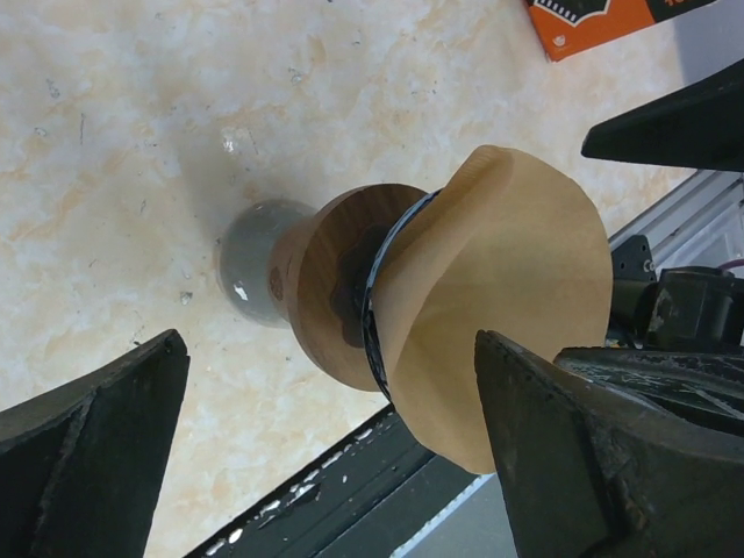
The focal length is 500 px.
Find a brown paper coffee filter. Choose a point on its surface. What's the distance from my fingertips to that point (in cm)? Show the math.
Where the fingertips would meet: pixel (330, 344), depth ≈ 14.9 cm
Brown paper coffee filter: pixel (498, 266), depth ≈ 20.6 cm
Forward = object depth - fingertip depth = 20.6 - 14.9 = 5.7 cm
Right of the fingertips ≈ 6.9 cm
Down from the fingertips ≈ -2.4 cm
Total distance = sqrt(forward^2 + right^2 + down^2) = sqrt(5.7^2 + 6.9^2 + (-2.4)^2) = 9.3 cm
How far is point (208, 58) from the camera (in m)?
0.326
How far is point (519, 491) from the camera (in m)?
0.113
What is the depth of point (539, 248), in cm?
19.4
